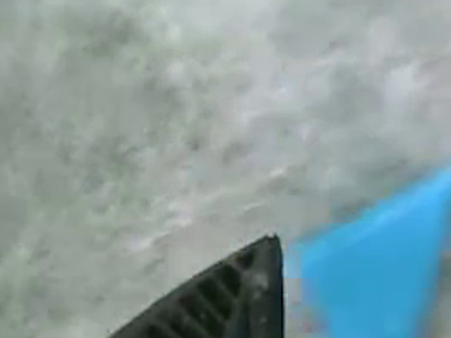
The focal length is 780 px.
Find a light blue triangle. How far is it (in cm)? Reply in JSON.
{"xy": [383, 278], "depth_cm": 14.4}
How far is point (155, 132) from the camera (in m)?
0.138
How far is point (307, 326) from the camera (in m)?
0.148
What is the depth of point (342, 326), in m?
0.147
